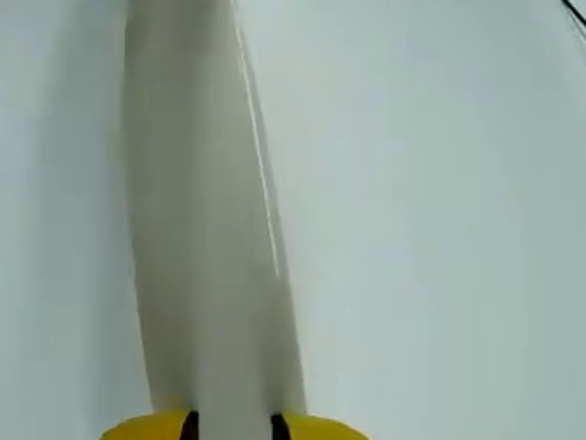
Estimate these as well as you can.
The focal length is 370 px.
What distance is there between the white table located at 466,178 and the long pale cutlery case located at 204,214? A rough figure will do. Don't use digits.
Answer: fourteen centimetres
What's the 3D distance the spot at pixel 40,2 to the spot at pixel 515,112? A rough figure will do. Don't use digits.
Answer: thirty-three centimetres
Need to know the nearer one: the long pale cutlery case located at 204,214 or the white table located at 466,178.
Answer: the long pale cutlery case
If you measured straight from the spot at pixel 251,40 to the spot at pixel 131,58 with a ruler, what would you get? A rough figure will do. Don't use digits.
Answer: seven centimetres
How far is the spot at pixel 251,40 from where the picture was taken? A rough figure will do. Don't use digits.
Answer: eighteen centimetres
does the spot at pixel 14,11 sit further than 10 centimetres away from the lens
Reply YES or NO.
Answer: YES
